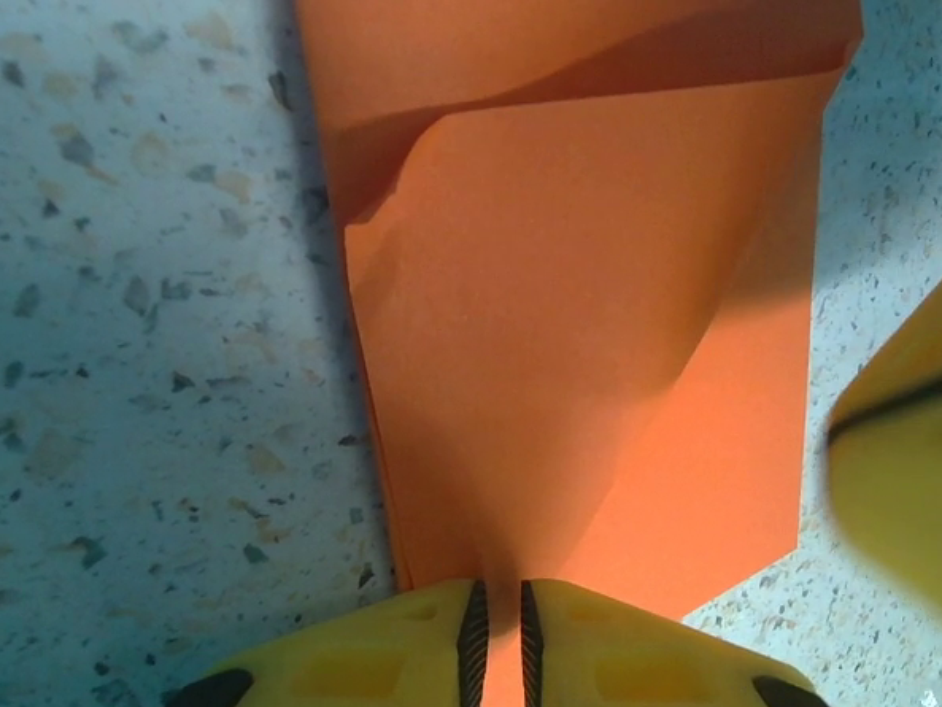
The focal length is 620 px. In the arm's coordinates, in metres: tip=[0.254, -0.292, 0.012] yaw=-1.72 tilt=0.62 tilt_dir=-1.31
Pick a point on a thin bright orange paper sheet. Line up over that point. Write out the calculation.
Thin bright orange paper sheet: at (575, 181)
Spot straight below the gripper: (492, 600)
Offset right in the picture ~ 0.012 m
Offset up in the picture ~ 0.061 m
Picture right, in the arm's axes = (cos(yaw), sin(yaw)) = (cos(-1.72), sin(-1.72)) = (-0.149, -0.989)
Picture up, in the arm's axes = (-sin(yaw), cos(yaw)) = (0.989, -0.149)
Move = offset right * picture right + offset up * picture up = 0.012 * (-0.149, -0.989) + 0.061 * (0.989, -0.149) = (0.059, -0.021) m
Goal = tip + move = (0.254, -0.292) + (0.059, -0.021) = (0.313, -0.313) m
Distance to move = sqrt(0.059**2 + (-0.021)**2) = 0.063 m
Lined up before moving (within 0.02 m)? 0.063 >= 0.02, so no
